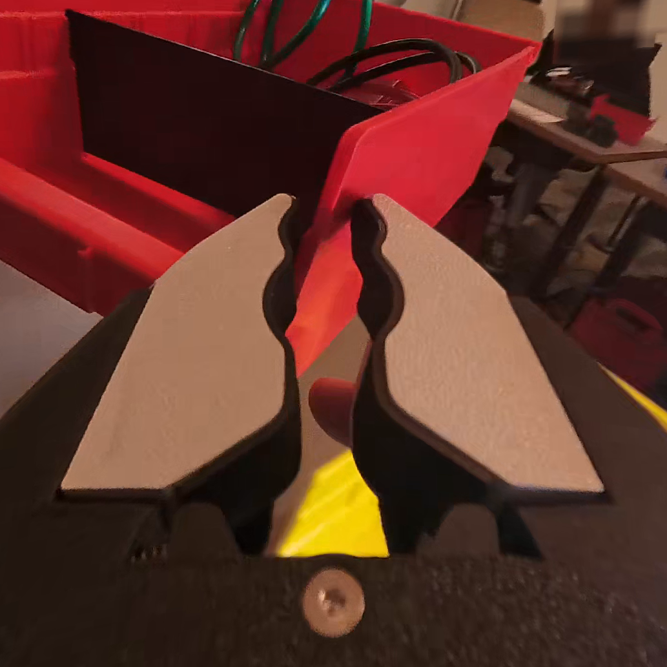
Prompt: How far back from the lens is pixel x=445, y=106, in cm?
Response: 16.2

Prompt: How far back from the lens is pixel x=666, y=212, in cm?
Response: 150.2

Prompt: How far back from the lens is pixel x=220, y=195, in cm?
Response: 23.2

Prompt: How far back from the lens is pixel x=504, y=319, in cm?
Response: 8.9

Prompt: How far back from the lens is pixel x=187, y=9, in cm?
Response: 29.4

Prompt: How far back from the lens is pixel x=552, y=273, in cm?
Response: 209.3

